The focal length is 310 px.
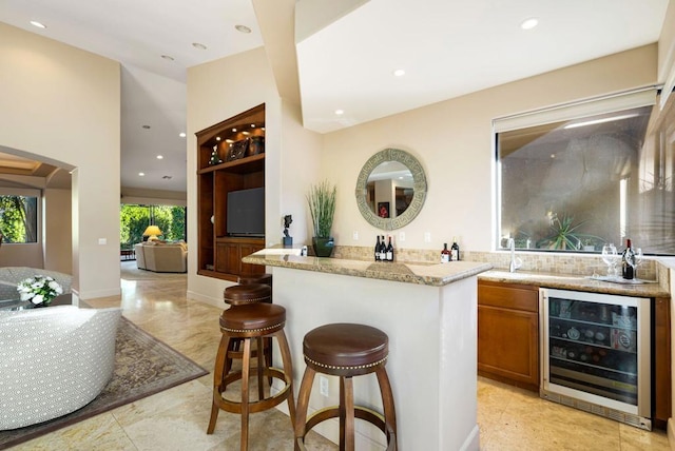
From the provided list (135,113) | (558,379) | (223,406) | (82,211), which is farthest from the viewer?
(135,113)

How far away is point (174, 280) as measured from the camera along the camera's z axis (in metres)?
7.38

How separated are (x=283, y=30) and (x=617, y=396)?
3.72 metres

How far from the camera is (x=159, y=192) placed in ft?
41.5

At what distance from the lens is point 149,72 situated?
5902 mm

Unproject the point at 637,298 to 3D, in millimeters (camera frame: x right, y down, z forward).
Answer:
(1955, 478, 1996)

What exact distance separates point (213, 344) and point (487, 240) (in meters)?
3.12

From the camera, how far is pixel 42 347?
1.90 metres

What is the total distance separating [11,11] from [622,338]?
25.9 feet

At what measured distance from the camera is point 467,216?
10.4ft

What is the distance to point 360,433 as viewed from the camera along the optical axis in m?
1.71

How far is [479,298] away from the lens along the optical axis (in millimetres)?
2598

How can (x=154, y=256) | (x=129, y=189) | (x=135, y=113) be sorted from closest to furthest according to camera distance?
(x=135, y=113)
(x=154, y=256)
(x=129, y=189)

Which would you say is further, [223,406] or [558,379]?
[558,379]

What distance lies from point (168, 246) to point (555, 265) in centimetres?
876

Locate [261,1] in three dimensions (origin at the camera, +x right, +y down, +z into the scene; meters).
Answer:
(-0.58, -1.71, 2.34)

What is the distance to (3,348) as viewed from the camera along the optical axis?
180 cm

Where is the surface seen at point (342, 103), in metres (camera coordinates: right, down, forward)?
(0.05, -1.34, 3.36)

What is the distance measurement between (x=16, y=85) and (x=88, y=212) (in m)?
2.12

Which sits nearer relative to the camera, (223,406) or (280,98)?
(223,406)

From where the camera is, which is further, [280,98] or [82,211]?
[82,211]

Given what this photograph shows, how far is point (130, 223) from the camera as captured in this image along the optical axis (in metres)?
13.1

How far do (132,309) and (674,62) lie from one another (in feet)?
21.3
